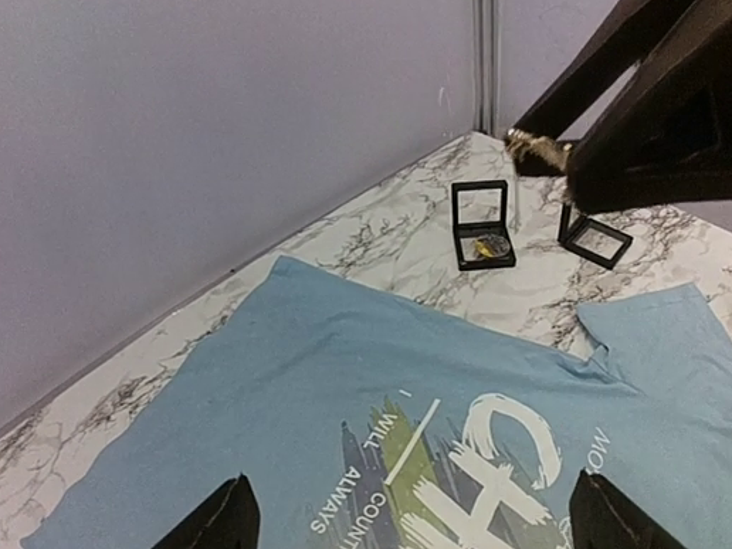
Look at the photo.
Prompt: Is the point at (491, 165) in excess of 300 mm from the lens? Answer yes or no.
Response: yes

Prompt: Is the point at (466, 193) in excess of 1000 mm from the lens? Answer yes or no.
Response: no

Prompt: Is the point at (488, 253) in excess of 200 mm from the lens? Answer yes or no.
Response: yes

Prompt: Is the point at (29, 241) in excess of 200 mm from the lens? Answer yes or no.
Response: yes

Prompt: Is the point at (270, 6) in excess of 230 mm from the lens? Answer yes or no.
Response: yes

